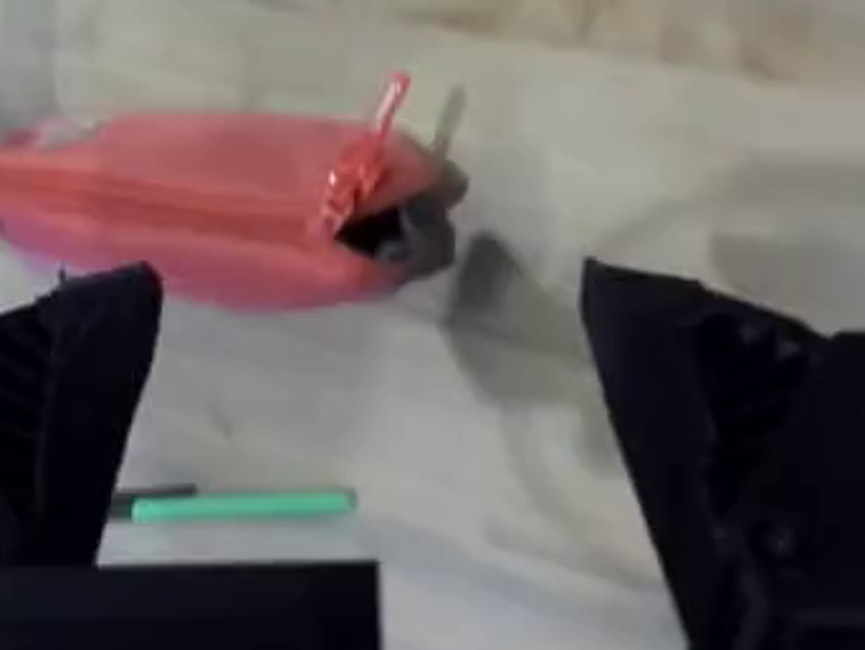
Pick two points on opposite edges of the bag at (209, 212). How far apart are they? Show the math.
True span: about 20.1 cm
Edges: (8, 242), (444, 178)
Span in the image = sqrt((444 - 8)^2 + (242 - 178)^2) = 441 px
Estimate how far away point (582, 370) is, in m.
0.404
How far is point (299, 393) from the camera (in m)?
0.443
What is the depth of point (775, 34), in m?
0.386
